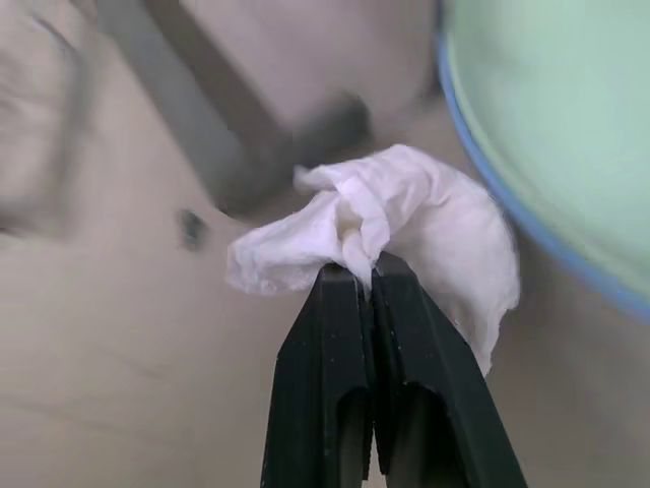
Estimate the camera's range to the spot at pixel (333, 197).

9.4 cm

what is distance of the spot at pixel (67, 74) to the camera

19.4 cm

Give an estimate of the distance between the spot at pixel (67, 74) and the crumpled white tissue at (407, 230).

19.1 cm

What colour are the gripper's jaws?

The gripper's jaws are black.

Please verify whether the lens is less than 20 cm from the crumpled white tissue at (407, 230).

yes

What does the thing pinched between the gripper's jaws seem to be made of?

It seems to be made of thin, soft paper, like a tissue.

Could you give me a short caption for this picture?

A robot gripper holds up a crumpled item above a blurry surface, next to a round-edged object.

